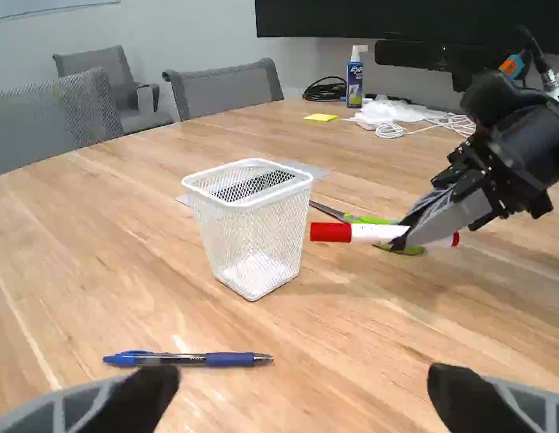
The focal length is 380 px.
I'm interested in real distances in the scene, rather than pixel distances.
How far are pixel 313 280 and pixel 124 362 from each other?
0.655 feet

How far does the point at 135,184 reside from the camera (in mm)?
685

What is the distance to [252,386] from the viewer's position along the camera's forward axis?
0.28 metres

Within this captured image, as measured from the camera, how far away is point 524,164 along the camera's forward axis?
279 mm

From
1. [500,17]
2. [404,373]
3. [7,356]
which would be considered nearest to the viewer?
[404,373]

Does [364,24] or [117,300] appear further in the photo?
[364,24]

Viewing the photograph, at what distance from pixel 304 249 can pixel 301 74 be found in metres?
1.33

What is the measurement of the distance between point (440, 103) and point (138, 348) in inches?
49.01

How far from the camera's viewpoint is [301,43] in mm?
1566

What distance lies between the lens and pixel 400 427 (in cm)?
23.6

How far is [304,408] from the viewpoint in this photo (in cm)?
25.5

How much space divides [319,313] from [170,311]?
14.5 cm

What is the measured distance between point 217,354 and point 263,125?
846mm

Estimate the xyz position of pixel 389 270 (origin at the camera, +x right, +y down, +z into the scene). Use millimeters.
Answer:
(121, 57, 408)

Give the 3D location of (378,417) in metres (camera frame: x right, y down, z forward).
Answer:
(0.069, 0.139, 0.244)

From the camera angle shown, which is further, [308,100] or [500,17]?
[308,100]

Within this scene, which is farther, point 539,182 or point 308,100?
point 308,100

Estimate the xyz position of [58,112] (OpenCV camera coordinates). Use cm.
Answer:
(-60.2, -29.1, 103.5)

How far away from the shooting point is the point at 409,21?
1.11m

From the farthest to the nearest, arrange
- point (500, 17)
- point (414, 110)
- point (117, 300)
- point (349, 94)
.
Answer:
1. point (349, 94)
2. point (414, 110)
3. point (500, 17)
4. point (117, 300)

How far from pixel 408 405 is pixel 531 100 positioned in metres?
0.26

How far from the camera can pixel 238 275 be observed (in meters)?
0.36

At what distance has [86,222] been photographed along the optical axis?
1.832 feet
